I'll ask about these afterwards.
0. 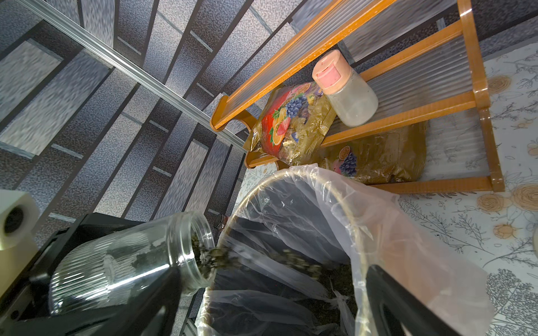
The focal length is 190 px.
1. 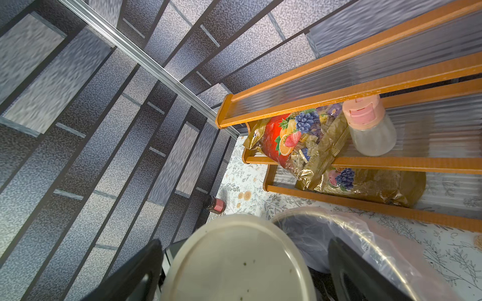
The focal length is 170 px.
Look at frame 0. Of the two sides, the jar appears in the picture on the left.
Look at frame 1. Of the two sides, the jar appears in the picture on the right.
